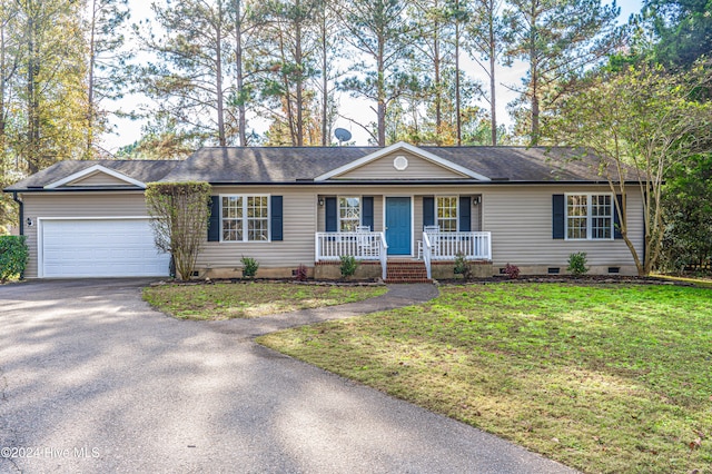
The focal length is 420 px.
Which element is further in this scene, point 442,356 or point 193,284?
point 193,284

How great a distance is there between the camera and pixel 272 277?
1309cm

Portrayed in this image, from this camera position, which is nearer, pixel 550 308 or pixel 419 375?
pixel 419 375

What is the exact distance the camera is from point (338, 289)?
35.0 ft

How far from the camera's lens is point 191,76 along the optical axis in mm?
21359

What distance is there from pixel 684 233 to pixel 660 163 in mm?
3776

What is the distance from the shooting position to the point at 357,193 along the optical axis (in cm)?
1345

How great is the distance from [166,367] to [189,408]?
127 cm

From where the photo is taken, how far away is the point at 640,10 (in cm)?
1636

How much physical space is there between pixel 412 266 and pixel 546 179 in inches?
200

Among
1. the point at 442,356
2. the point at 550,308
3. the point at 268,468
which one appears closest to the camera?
the point at 268,468

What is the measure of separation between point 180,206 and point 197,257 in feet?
5.90

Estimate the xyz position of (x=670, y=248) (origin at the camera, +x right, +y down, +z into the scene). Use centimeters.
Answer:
(1064, 40, 1432)

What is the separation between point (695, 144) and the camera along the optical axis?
42.2 ft

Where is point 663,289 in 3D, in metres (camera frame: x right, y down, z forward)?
(7.76, 1.33, 10.67)

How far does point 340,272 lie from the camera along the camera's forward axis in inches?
487

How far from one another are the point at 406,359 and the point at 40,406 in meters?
3.51

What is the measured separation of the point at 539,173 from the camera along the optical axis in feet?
45.0

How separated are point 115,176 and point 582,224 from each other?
1516cm

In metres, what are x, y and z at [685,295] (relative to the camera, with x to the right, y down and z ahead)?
(7.61, 1.35, 9.76)

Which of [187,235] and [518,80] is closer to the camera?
[187,235]

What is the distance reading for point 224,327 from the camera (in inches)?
258

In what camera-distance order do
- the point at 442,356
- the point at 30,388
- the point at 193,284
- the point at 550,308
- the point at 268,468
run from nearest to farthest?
1. the point at 268,468
2. the point at 30,388
3. the point at 442,356
4. the point at 550,308
5. the point at 193,284
